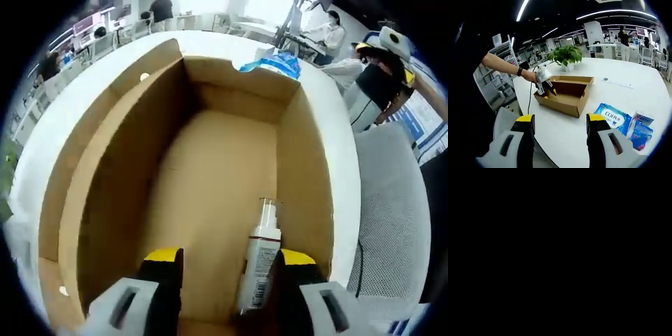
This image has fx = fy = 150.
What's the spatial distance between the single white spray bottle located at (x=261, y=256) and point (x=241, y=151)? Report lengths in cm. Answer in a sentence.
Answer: The single white spray bottle located at (x=261, y=256) and point (x=241, y=151) are 12.6 centimetres apart.
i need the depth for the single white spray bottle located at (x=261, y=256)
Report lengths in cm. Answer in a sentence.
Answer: In this image, the depth of the single white spray bottle located at (x=261, y=256) is roughly 11.7 centimetres.
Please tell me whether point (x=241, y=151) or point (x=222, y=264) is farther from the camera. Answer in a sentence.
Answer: Of point (x=241, y=151) and point (x=222, y=264), the one farther from the camera is point (x=241, y=151).
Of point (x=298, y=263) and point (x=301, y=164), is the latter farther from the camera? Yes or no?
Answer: yes
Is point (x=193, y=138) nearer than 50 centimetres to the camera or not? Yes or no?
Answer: yes
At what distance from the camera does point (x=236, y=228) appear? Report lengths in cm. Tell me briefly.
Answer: Point (x=236, y=228) is at a depth of 15.1 centimetres.
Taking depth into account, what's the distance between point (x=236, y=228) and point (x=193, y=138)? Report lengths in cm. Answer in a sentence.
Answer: A straight line from point (x=236, y=228) to point (x=193, y=138) would be 12.4 centimetres long.
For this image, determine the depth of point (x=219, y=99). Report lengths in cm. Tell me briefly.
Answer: The camera sees point (x=219, y=99) at a depth of 18.4 centimetres.
